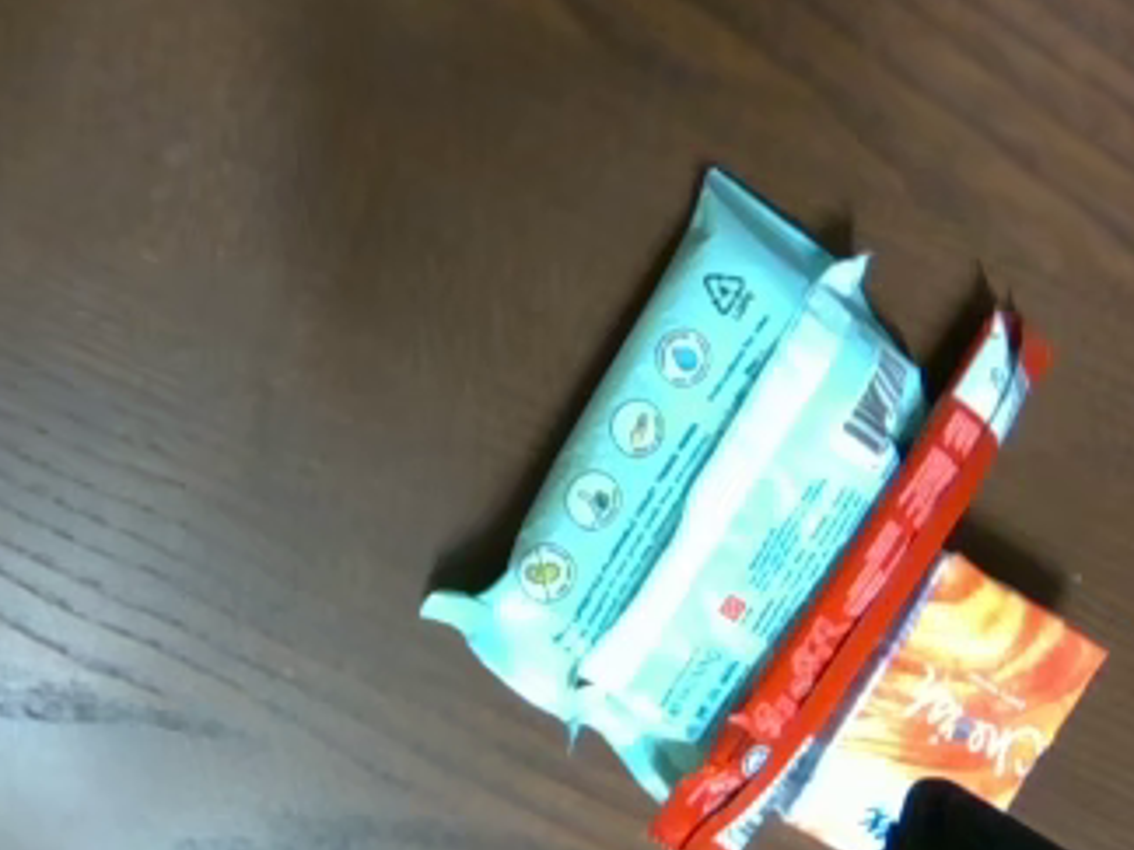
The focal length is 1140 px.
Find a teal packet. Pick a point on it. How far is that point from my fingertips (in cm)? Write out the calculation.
Where the fingertips would meet: pixel (405, 841), depth ~ 9.5 cm
Teal packet: pixel (726, 466), depth ~ 25.3 cm
Forward = object depth - fingertip depth = 25.3 - 9.5 = 15.8 cm
Right of the fingertips ~ 7.0 cm
Down from the fingertips ~ -2.8 cm
Total distance = sqrt(forward**2 + right**2 + down**2) = sqrt(15.8**2 + 7.0**2 + (-2.8)**2) = 17.5 cm
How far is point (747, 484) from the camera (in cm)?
25.4
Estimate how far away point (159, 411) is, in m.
0.26
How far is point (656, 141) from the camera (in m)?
0.27
